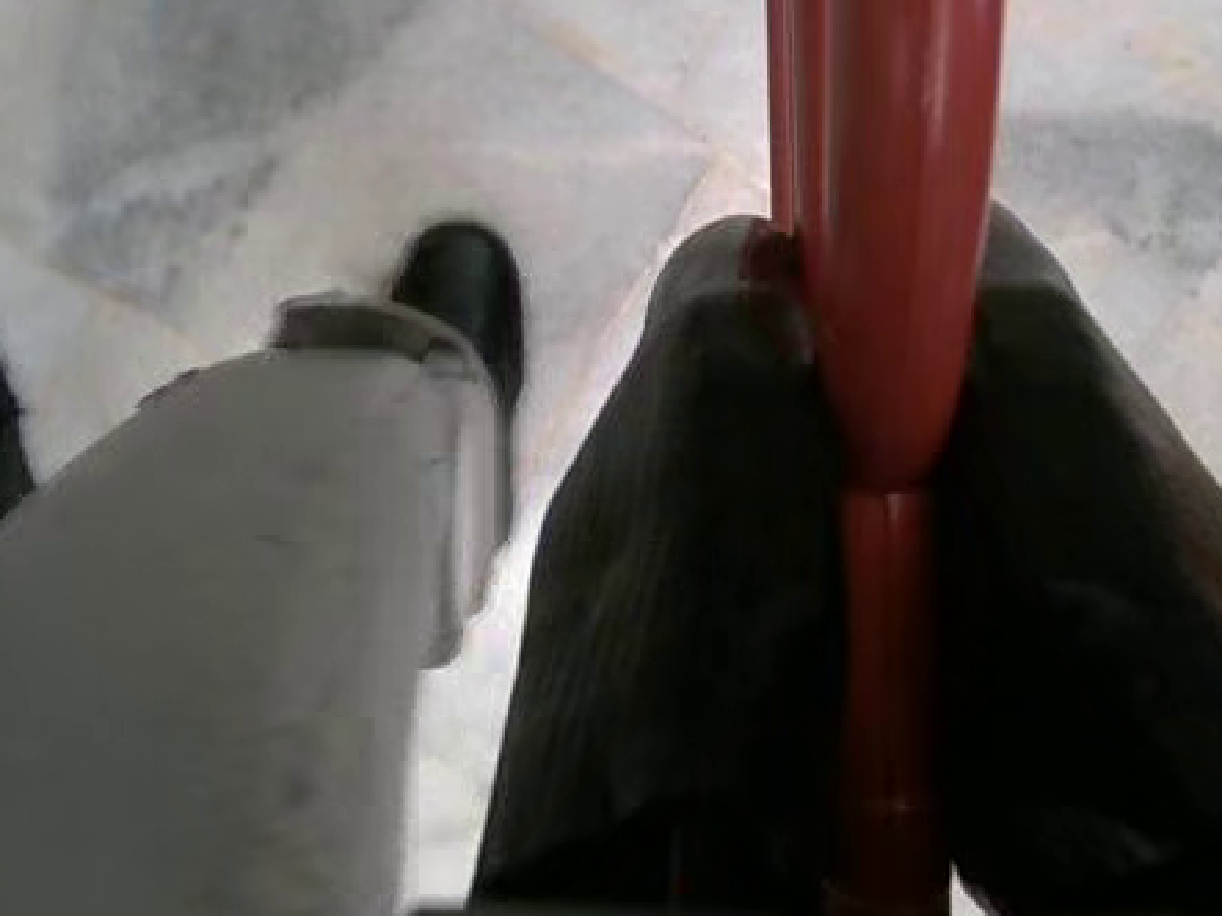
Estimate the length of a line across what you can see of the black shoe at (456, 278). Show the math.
Actual size ≈ 8.4 cm
Edge pixels: (417, 238), (523, 347)
Size in pixels = √((523 − 417)² + (347 − 238)²) = 152 px
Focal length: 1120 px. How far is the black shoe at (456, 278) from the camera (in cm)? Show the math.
Depth = focal length × actual size / size in pixels = 1120 × 8.4 / 152 = 61.9 cm
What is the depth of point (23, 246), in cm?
60.8
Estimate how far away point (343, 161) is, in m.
0.615
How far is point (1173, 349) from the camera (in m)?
0.669
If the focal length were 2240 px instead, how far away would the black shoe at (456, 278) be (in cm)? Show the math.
Depth = focal length × actual size / size in pixels = 2240 × 8.4 / 152 = 123.8 cm
